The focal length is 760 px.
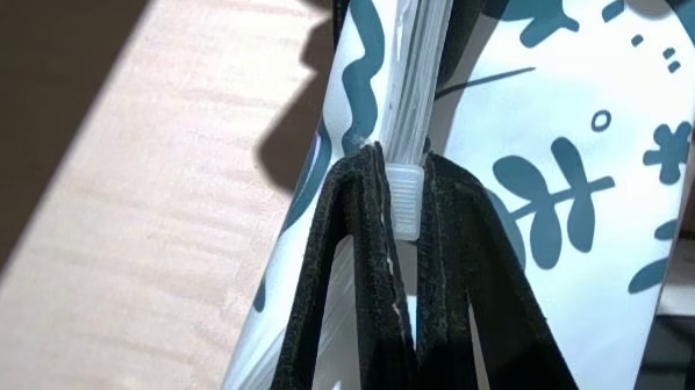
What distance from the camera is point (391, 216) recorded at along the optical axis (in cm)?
10.8

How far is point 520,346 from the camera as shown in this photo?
0.090 meters

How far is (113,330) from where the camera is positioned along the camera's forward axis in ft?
0.805

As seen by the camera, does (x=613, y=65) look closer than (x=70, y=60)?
Yes

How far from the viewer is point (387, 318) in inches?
3.66

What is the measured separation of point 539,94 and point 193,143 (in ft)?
0.500

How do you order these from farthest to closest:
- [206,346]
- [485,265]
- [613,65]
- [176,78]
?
[176,78]
[206,346]
[613,65]
[485,265]

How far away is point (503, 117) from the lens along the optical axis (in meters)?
0.142

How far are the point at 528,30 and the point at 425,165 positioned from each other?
4.3cm

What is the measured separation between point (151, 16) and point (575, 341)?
0.208 meters

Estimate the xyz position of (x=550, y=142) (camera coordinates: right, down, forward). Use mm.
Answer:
(38, -10, 144)

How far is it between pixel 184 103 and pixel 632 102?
0.559 ft

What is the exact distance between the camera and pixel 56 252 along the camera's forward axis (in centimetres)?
25.7

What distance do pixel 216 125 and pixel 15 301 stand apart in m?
0.091

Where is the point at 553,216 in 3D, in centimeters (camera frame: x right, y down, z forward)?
(3.9, 0.4, 14.5)

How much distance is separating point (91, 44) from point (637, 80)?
0.690 feet

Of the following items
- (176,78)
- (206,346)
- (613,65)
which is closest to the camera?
(613,65)

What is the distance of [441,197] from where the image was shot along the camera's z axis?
0.362 ft

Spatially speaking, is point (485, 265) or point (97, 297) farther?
point (97, 297)

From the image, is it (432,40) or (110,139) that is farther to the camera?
(110,139)

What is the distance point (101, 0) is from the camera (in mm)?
293

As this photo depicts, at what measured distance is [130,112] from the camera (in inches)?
10.76

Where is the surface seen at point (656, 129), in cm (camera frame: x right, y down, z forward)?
(5.9, -1.3, 14.6)
